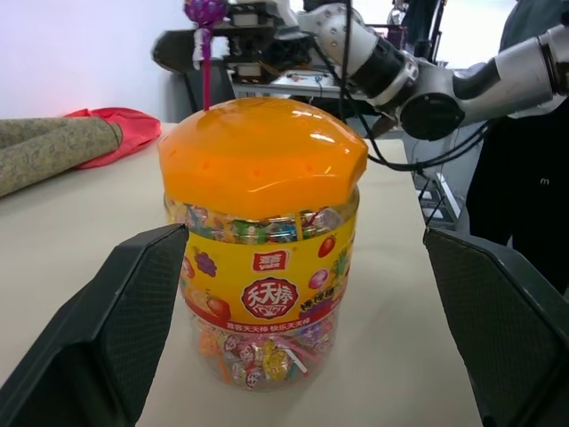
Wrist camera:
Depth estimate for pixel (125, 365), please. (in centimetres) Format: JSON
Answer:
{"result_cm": 6.3}
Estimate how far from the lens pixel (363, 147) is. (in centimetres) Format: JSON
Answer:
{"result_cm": 20.3}
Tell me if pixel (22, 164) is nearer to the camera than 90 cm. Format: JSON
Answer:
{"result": true}
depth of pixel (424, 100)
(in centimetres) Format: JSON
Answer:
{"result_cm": 35.5}
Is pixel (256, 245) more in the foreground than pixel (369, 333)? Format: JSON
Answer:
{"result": true}
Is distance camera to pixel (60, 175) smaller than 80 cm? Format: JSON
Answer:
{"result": true}
